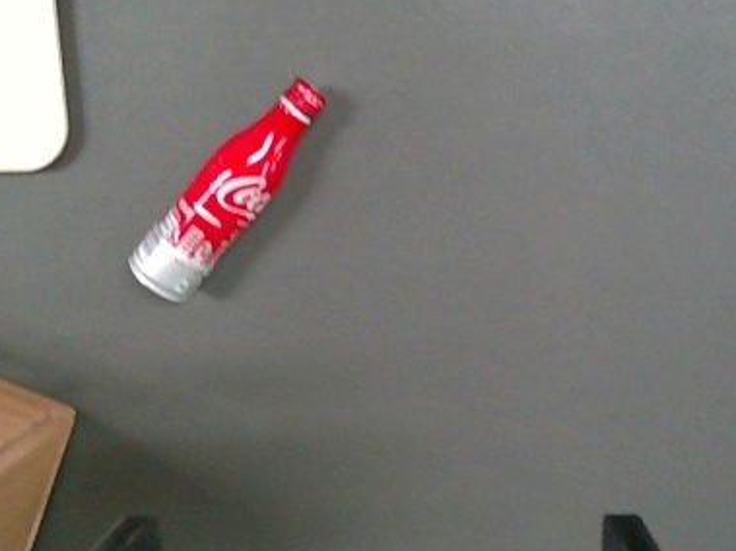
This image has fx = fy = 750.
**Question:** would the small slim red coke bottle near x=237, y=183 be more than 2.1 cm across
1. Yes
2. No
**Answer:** 1

